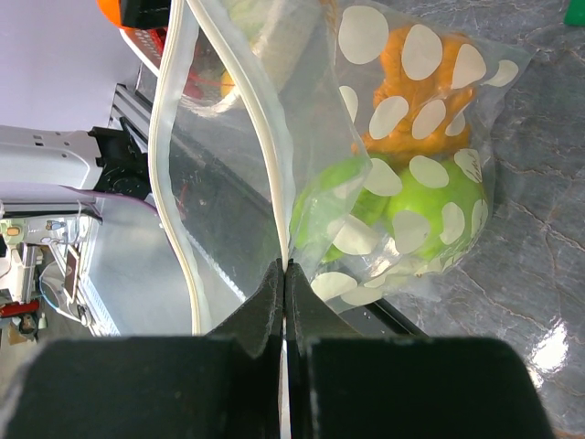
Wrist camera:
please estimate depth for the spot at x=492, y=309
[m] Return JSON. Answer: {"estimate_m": 0.300}
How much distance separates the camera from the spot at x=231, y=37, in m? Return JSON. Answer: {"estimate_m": 0.124}
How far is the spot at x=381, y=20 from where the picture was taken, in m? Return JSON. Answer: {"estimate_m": 0.184}
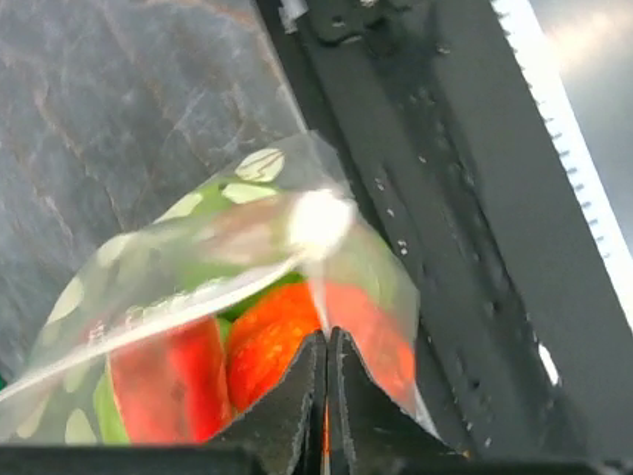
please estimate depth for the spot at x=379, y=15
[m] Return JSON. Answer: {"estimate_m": 0.350}
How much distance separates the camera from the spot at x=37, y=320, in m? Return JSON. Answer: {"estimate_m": 0.407}
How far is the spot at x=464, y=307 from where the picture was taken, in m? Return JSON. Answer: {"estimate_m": 0.351}
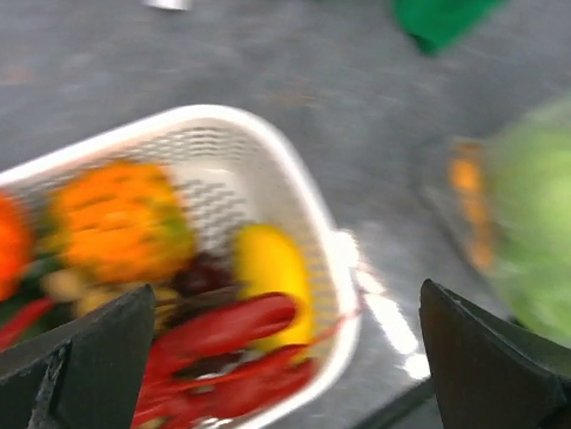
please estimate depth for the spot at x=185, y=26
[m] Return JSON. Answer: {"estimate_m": 0.445}
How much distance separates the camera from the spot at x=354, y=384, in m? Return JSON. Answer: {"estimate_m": 0.427}
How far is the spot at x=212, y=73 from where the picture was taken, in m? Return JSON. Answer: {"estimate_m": 0.444}
